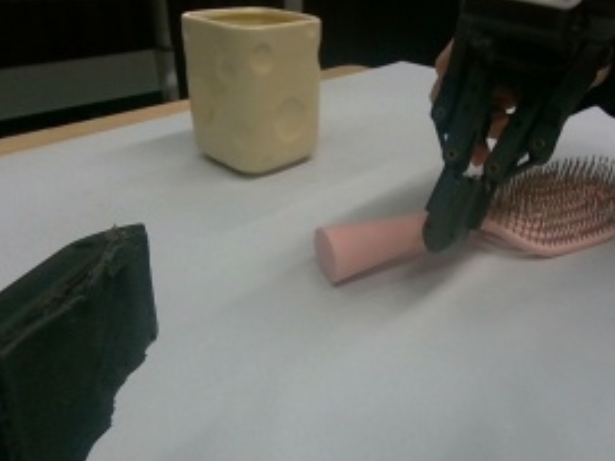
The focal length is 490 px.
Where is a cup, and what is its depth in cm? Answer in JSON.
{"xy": [250, 44], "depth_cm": 32.6}
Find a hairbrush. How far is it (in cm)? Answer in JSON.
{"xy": [559, 205], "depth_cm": 32.8}
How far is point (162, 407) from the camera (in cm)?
19.7
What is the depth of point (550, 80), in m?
0.22
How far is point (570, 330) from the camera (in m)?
0.25
